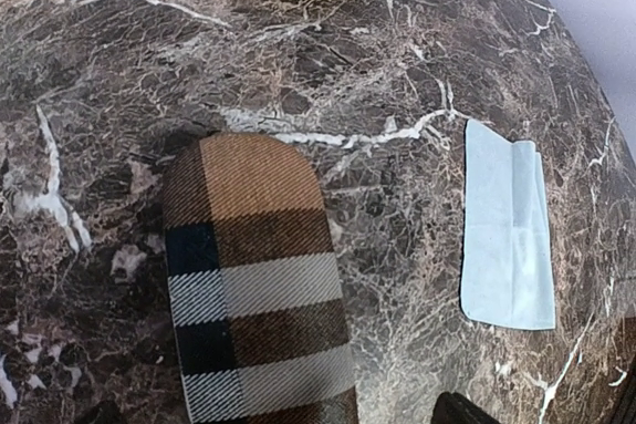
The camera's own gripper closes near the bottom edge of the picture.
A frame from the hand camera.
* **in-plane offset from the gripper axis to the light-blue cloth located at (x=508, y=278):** right by 14 centimeters; down by 3 centimeters
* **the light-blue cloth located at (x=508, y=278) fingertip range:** 18 centimeters
